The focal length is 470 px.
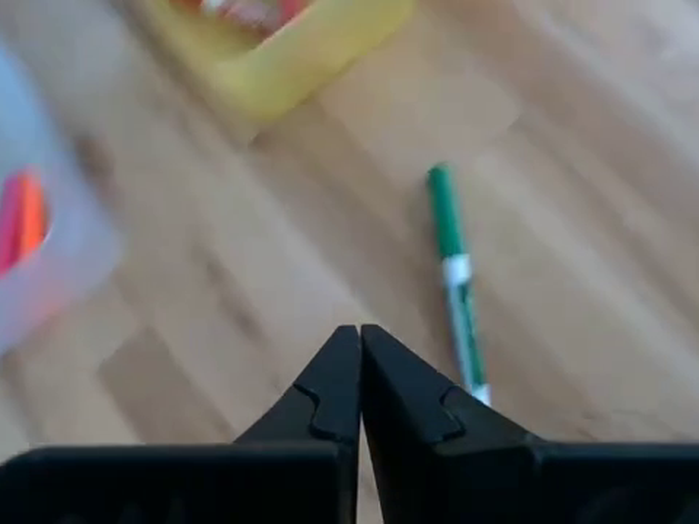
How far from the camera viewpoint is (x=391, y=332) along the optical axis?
0.760 ft

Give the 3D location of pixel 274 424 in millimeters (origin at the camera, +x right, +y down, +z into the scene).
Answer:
(-10, 22, 62)

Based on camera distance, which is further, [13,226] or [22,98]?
[22,98]

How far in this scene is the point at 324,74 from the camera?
0.25m

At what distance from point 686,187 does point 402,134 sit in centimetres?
13.6

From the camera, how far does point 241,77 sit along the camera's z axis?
0.20 meters

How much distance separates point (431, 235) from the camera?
0.24 metres

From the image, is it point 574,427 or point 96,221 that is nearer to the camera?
point 574,427

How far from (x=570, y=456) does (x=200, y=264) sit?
9.09 inches

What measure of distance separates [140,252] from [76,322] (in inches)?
2.02

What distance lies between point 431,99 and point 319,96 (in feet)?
0.20

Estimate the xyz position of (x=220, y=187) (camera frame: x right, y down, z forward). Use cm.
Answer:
(-7.1, -4.1, 25.3)

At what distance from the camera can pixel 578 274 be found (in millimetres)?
230

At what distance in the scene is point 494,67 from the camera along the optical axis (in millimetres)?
253

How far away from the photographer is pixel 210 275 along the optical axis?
0.800 ft

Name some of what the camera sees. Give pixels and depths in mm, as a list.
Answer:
- green marker [457,286]: 224 mm

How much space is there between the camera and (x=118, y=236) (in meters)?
0.25

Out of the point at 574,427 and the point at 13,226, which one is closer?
the point at 574,427
